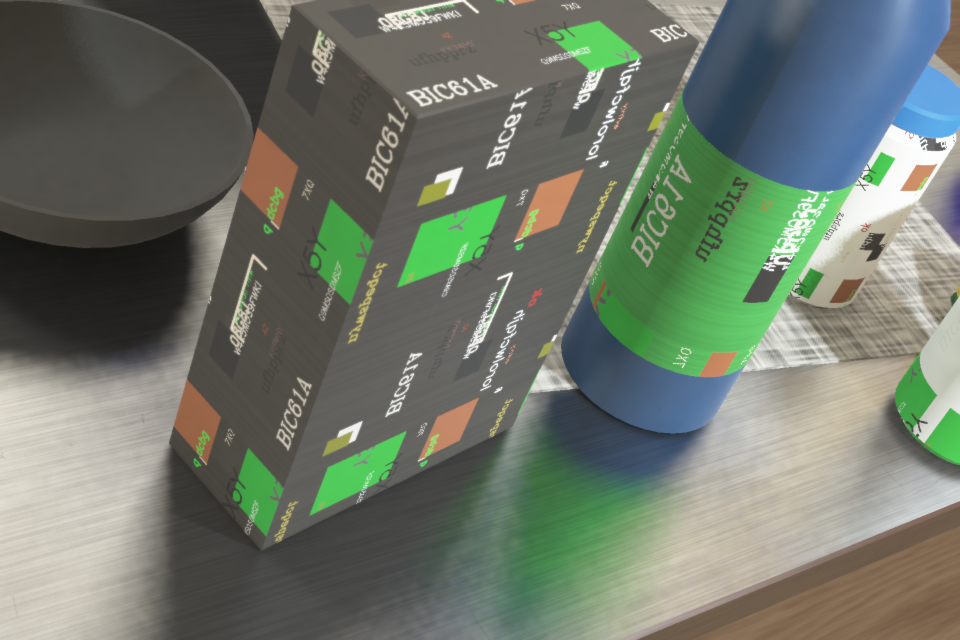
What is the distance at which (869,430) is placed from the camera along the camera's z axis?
806mm

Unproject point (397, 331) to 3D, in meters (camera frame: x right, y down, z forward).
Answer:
(-0.031, 0.004, 0.569)

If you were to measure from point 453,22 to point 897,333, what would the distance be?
1.459ft

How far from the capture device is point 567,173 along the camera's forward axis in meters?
0.579

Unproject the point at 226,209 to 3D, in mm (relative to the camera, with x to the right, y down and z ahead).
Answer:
(-128, -56, 769)

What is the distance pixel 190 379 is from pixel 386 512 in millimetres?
104

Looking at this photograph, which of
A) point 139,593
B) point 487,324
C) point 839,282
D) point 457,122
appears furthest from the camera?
point 839,282

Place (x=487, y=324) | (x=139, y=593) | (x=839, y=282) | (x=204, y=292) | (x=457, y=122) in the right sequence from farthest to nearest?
(x=839, y=282)
(x=204, y=292)
(x=487, y=324)
(x=139, y=593)
(x=457, y=122)

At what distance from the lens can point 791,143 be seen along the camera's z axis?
637 mm

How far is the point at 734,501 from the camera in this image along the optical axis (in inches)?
28.77

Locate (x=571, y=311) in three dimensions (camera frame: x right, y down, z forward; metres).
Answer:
(0.048, -0.004, 0.796)

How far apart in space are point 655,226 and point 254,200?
0.213 metres

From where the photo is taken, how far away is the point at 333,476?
2.021 ft

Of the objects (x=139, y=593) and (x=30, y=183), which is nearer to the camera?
(x=139, y=593)

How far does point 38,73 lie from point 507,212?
324 mm

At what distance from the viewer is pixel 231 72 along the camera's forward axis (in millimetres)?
860

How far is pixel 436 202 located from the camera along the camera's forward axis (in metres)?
0.524

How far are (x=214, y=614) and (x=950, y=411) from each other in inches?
15.96

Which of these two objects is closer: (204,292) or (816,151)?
(816,151)

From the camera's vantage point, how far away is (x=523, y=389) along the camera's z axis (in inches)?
27.39

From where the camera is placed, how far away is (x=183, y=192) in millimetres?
748

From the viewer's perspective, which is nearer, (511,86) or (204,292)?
(511,86)

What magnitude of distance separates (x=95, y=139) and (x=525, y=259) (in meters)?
0.277
